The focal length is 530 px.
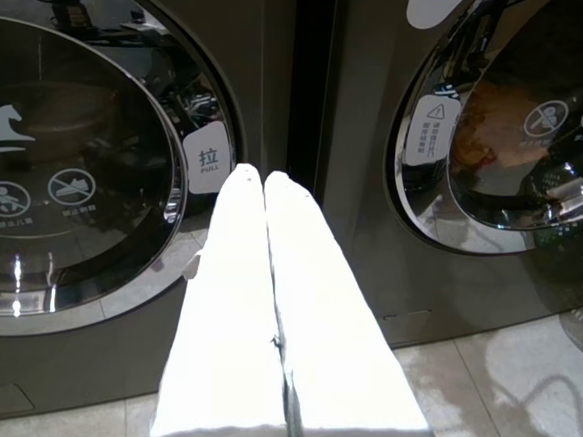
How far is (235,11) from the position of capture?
49.3 cm

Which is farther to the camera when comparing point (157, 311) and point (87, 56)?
point (157, 311)

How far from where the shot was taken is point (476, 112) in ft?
2.22

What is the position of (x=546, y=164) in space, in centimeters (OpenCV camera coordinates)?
(34.0, -7.3, 78.7)

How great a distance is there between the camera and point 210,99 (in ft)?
1.83

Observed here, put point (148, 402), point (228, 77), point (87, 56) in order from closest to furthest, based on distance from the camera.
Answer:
point (87, 56) < point (228, 77) < point (148, 402)

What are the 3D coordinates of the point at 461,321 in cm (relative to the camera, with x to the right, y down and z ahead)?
(31.6, 19.8, 108.0)

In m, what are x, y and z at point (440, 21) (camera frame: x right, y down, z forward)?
(0.145, -0.196, 0.561)

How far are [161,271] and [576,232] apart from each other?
0.64 meters

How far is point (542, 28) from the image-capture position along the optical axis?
611 mm

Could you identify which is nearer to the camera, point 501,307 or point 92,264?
point 92,264

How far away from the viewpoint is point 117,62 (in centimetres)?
49.5

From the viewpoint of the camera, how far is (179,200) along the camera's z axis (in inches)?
25.36

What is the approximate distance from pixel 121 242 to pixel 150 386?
414 mm

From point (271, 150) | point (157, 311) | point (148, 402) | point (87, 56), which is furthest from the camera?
point (148, 402)

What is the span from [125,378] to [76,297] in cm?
27.4

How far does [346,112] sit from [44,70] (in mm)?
337

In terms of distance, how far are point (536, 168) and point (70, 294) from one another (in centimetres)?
66.4

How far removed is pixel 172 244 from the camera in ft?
2.26

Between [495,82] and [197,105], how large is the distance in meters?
0.34

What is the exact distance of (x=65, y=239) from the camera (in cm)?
64.2

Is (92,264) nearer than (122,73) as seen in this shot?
No

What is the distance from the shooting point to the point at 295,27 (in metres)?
0.57
